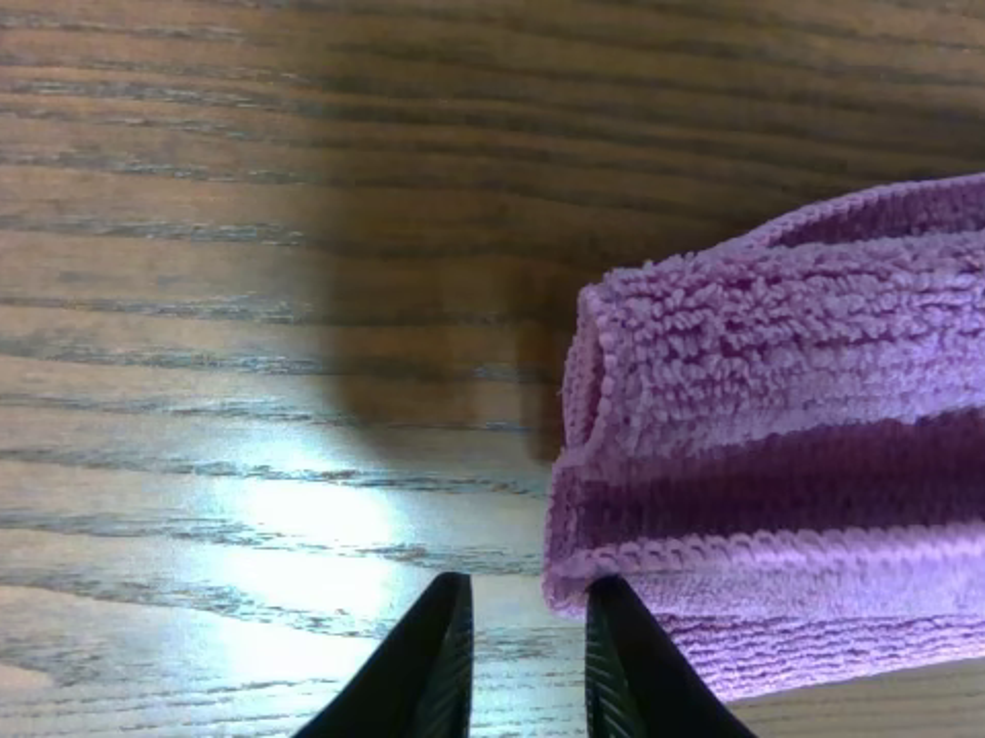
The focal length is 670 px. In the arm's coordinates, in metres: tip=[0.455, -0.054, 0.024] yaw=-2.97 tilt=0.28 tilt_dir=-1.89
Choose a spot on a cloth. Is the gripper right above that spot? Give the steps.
Cloth: at (862, 482)
Where the gripper would land: (495, 509)
Error right in the image ≈ 0.052 m
Error up in the image ≈ 0.015 m
Image right, in the arm's axes = (cos(yaw), sin(yaw)) = (cos(-2.97), sin(-2.97)) = (-0.985, -0.171)
Image up, in the arm's axes = (-sin(yaw), cos(yaw)) = (0.171, -0.985)
Move = error right * image right + error up * image up = 0.052 * (-0.985, -0.171) + 0.015 * (0.171, -0.985) = (-0.049, -0.024) m
New position = tip + move = (0.455, -0.054) + (-0.049, -0.024) = (0.406, -0.078) m
Length of the move = sqrt((-0.049)^2 + (-0.024)^2) = 0.055 m
Lined up (within 0.02 m)? 0.055 >= 0.02, so no
